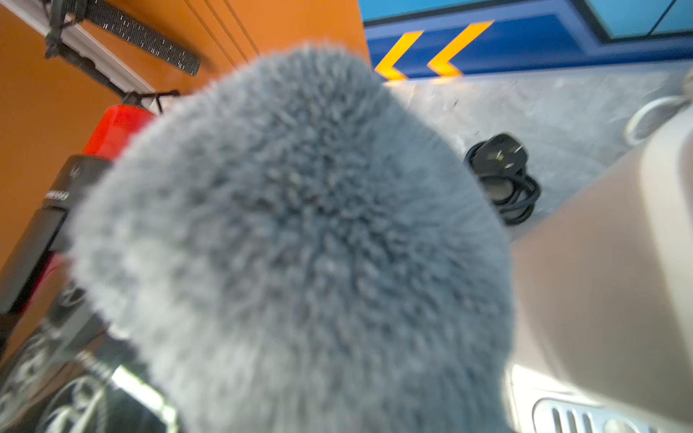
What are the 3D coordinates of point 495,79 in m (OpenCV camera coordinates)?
(0.216, -0.170, 0.334)

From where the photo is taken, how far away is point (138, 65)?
56.1cm

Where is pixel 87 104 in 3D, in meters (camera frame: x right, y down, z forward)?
(-0.581, -0.230, 0.560)

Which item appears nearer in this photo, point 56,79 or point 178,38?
point 178,38

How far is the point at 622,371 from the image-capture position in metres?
0.098

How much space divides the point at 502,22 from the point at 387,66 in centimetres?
15.8

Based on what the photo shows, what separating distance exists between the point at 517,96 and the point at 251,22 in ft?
1.335

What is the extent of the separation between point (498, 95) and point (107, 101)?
82.9 centimetres

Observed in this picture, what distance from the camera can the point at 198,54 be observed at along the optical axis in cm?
47.8

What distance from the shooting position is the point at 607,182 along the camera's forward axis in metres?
0.114

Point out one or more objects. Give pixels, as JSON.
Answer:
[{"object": "fluffy grey cloth", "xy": [293, 244]}]

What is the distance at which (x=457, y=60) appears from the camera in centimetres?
36.1

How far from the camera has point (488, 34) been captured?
1.052 feet

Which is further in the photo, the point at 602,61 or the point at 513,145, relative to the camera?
the point at 602,61

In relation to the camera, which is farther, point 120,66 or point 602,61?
point 120,66

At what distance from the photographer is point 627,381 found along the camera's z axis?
3.78 inches

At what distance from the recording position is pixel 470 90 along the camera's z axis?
0.340 meters

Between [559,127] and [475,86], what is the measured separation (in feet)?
0.370
